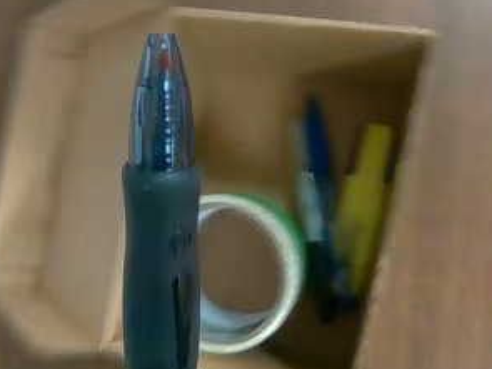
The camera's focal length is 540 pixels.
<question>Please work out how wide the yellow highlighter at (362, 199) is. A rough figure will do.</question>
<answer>I'd put it at 26 mm.</answer>
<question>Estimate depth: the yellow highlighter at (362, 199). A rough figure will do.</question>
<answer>337 mm, roughly.</answer>
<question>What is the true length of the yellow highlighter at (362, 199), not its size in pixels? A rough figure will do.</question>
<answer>About 92 mm.</answer>
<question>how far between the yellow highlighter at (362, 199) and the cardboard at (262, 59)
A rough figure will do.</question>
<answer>Roughly 109 mm in a straight line.</answer>
